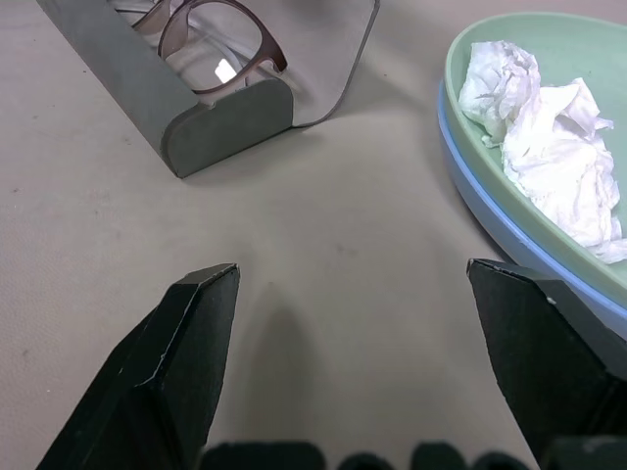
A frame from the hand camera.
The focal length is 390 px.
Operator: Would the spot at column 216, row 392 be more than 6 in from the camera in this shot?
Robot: Nope
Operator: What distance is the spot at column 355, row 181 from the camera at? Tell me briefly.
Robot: Roughly 6.1 in.
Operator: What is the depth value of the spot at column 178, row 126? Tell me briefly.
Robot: It's roughly 5.2 in from the lens.
